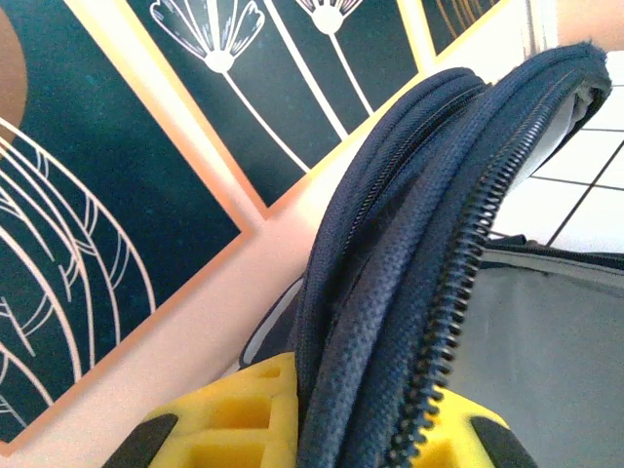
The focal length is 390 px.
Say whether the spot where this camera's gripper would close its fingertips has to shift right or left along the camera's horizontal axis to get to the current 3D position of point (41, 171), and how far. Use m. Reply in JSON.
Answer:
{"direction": "left", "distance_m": 0.235}

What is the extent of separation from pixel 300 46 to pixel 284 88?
0.171ft

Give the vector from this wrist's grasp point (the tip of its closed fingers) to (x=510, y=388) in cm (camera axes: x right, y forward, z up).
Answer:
(12.7, 15.1, -6.4)

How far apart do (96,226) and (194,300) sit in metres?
0.14

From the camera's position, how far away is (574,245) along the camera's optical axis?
0.38 metres

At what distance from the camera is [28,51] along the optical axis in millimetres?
308

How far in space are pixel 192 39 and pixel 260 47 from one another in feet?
0.25

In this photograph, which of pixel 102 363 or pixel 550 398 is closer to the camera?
pixel 550 398

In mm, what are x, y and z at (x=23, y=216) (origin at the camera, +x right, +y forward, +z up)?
(-250, 333, 17)

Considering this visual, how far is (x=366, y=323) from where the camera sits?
58 mm

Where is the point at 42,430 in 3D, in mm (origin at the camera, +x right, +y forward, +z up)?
(-268, 383, -195)

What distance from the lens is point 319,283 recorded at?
7.7 centimetres

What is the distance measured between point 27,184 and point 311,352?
0.36m

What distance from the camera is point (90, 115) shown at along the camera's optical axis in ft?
1.12

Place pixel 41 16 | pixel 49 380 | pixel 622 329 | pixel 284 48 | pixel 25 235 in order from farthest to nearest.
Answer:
pixel 284 48 → pixel 49 380 → pixel 25 235 → pixel 41 16 → pixel 622 329

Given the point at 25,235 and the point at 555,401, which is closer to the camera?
the point at 555,401

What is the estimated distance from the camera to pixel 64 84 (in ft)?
1.07

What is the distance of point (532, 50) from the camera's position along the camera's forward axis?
68.9 cm

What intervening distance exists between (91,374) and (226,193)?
0.24 metres

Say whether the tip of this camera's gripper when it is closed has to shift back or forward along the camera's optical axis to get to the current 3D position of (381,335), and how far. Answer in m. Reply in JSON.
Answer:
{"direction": "back", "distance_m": 0.035}

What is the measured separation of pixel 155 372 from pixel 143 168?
23.1cm

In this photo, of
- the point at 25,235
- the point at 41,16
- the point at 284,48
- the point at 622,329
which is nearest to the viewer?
the point at 622,329

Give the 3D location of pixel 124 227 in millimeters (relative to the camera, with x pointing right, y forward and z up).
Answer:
(-185, 382, 8)

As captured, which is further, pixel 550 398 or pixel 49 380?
pixel 49 380

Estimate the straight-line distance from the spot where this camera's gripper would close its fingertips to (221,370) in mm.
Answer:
429

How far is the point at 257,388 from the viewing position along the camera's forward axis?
7.3cm

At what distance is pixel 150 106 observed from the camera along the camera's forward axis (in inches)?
14.54
